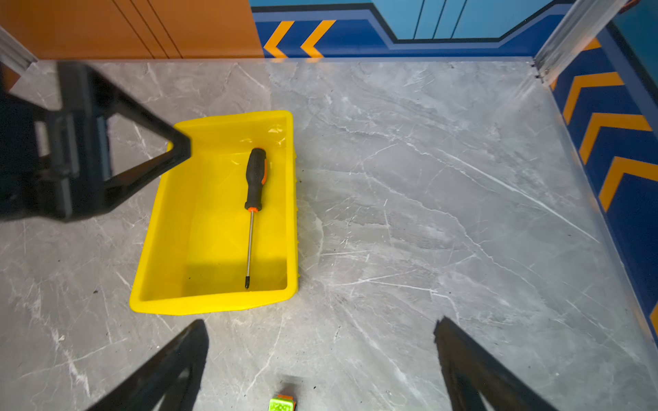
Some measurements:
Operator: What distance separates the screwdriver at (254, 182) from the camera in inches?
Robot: 13.6
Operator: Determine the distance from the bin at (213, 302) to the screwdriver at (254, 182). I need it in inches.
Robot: 6.5
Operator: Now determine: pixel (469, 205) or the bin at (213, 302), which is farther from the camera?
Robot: pixel (469, 205)
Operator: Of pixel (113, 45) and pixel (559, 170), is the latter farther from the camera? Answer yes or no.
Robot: no
